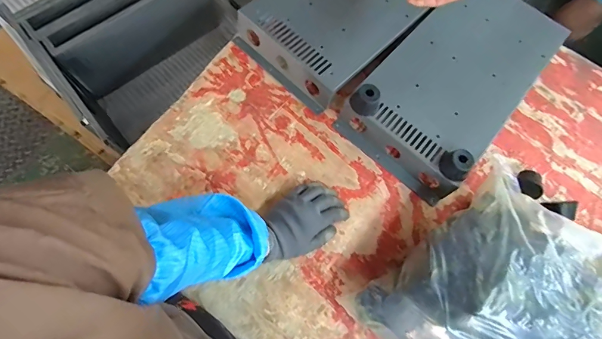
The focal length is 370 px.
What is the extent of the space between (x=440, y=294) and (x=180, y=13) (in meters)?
1.03

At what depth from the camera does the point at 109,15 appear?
1019 millimetres

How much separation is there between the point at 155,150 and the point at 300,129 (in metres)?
0.26

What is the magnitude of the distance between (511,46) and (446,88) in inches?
7.10

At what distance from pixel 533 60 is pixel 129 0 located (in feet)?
3.31

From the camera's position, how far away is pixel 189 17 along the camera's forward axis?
113.2 centimetres

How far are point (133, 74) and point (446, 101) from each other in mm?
978

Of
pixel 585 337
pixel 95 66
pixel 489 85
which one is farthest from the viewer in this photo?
pixel 95 66

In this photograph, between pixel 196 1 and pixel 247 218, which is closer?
pixel 247 218

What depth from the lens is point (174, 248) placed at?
0.33 metres

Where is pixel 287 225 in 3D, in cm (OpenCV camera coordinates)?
(-2.1, 8.7, 57.2)

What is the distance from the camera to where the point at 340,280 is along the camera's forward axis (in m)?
0.60

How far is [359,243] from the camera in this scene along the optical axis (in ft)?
2.03

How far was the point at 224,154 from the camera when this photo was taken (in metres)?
0.66

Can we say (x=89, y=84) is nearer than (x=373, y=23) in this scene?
No

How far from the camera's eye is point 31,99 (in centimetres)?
144.8

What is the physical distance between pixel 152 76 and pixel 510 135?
1.05m

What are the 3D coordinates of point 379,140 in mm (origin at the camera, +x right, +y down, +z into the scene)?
(140, -51, 661)

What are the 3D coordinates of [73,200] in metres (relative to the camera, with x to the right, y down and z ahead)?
(-0.156, 0.021, 0.255)

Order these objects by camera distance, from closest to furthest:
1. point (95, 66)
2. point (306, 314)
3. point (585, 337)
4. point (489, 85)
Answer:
point (585, 337) → point (306, 314) → point (489, 85) → point (95, 66)

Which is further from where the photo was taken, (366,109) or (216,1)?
(216,1)

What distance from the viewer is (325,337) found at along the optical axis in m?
0.57

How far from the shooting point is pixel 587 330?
17.25 inches
